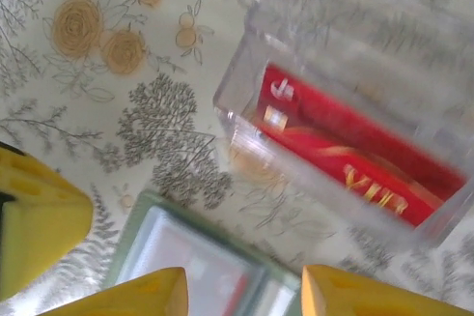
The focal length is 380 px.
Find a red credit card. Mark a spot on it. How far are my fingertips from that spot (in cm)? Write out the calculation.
Where the fingertips would meet: pixel (245, 284), depth ≈ 9.3 cm
Red credit card: pixel (377, 165), depth ≈ 14.9 cm
Ahead = object depth − fingertip depth = 14.9 − 9.3 = 5.6 cm
Right of the fingertips ≈ 5.3 cm
Down from the fingertips ≈ -2.6 cm
Straight-line distance = √(ahead² + right² + down²) = √(5.6² + 5.3² + (-2.6)²) = 8.1 cm
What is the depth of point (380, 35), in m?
0.182
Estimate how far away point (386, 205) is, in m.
0.159
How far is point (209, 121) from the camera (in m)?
0.210
